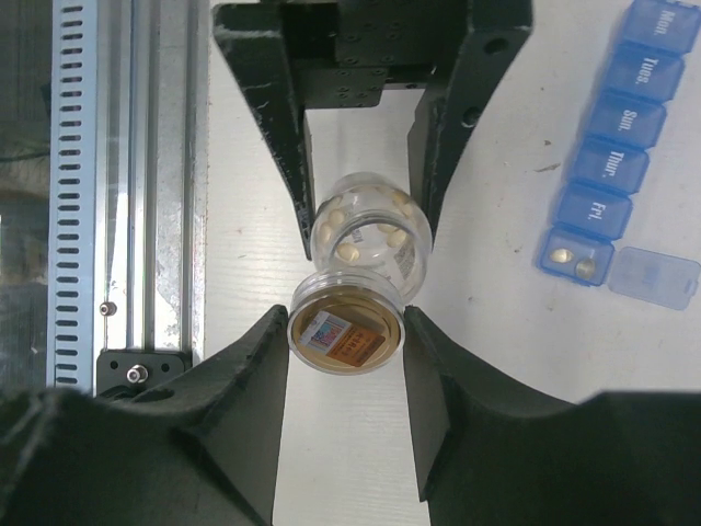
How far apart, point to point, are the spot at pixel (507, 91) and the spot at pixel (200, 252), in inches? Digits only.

9.3

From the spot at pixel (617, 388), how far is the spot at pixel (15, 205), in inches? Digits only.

17.6

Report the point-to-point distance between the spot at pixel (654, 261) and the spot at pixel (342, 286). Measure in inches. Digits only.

8.0

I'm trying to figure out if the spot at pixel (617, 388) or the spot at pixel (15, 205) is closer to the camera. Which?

spot at pixel (617, 388)

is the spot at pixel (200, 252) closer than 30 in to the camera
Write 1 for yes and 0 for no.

1

